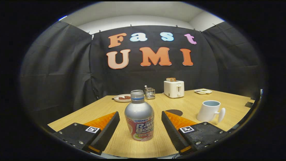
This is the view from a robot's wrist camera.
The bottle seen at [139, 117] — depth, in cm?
16.1 centimeters.
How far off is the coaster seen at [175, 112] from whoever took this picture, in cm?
37.6 centimeters.
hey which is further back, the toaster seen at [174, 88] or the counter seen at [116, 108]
The toaster.
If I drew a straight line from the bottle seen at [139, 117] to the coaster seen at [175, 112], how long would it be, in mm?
290 millimeters.
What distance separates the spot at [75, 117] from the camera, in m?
0.314 meters.
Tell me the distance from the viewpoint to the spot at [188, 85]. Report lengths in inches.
37.5 inches.
